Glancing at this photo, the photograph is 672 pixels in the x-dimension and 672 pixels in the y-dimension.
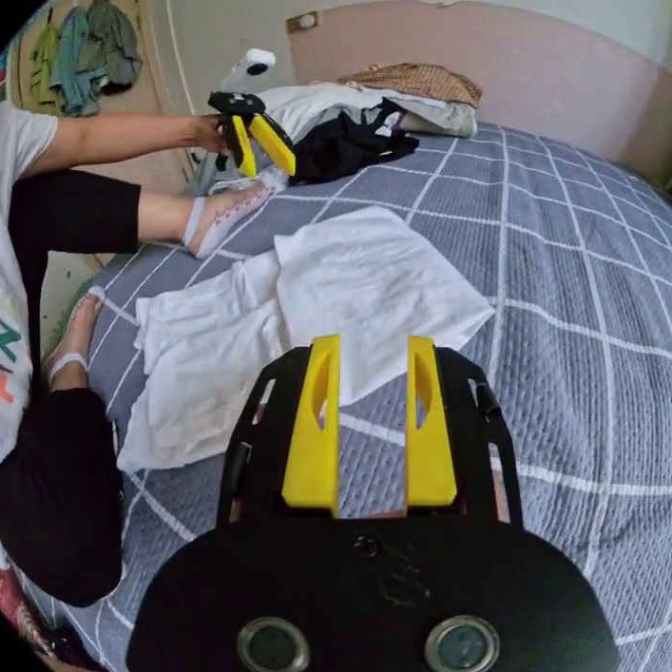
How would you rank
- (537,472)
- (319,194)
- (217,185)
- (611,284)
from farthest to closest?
(217,185)
(319,194)
(611,284)
(537,472)

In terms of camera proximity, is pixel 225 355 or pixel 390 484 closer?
pixel 390 484

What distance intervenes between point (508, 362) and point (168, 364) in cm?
48.4

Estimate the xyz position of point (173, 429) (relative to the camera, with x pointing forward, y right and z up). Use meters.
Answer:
(0.320, -0.226, -0.122)

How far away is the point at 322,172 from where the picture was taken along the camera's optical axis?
0.63 meters

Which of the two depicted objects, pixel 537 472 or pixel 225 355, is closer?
pixel 537 472

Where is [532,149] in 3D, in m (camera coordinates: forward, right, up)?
(0.704, 0.734, 0.757)

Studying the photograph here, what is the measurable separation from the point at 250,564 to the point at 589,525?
35.4 centimetres

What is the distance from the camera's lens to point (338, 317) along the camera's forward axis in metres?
0.38

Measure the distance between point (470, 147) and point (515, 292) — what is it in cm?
73.8

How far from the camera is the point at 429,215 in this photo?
1.615ft

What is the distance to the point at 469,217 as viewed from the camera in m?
0.47

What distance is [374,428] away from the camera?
29.2cm

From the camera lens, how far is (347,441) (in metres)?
0.29

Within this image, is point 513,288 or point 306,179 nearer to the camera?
point 513,288

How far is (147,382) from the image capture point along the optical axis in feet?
1.17

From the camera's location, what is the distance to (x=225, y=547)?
0.150 feet

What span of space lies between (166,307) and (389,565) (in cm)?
53.9

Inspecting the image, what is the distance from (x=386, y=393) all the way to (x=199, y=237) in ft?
1.84

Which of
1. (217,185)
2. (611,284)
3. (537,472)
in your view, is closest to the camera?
(537,472)

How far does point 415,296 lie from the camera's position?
375mm

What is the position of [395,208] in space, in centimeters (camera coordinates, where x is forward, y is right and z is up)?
(52.3, 12.0, 27.3)

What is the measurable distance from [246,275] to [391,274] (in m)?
0.25
